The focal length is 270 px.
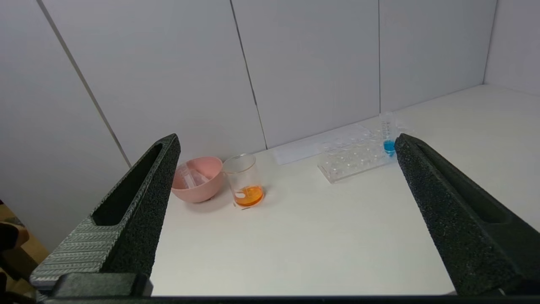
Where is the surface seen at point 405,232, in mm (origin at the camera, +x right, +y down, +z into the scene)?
(255, 153, 499)

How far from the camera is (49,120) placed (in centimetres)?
69.6

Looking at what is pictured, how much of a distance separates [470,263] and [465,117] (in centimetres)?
86.9

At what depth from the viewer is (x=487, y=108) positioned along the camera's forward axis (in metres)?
0.78

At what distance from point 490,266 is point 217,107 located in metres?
0.75

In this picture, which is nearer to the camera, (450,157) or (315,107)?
(450,157)

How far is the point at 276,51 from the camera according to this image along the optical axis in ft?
2.42

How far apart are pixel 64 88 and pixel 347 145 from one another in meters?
0.75

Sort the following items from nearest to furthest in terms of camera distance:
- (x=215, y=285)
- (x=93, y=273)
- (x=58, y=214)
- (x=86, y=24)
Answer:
(x=93, y=273) → (x=215, y=285) → (x=86, y=24) → (x=58, y=214)

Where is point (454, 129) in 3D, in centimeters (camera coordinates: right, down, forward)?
(50.9, -5.6, 73.3)

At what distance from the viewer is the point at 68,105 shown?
685mm

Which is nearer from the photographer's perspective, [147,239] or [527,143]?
[147,239]

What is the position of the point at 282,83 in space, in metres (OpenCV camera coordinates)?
(0.045, -0.192, 0.785)

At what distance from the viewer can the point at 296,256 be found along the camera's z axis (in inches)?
19.96

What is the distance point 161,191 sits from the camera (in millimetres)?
99

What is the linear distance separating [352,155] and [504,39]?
62.4cm

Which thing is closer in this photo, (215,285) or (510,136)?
(215,285)

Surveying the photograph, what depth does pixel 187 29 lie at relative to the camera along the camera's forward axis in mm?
664

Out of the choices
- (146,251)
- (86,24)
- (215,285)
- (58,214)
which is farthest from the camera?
(58,214)

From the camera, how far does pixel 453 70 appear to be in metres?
0.89

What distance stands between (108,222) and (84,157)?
32.79 inches

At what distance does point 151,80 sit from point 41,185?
0.47 m

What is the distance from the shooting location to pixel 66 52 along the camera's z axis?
0.63 meters
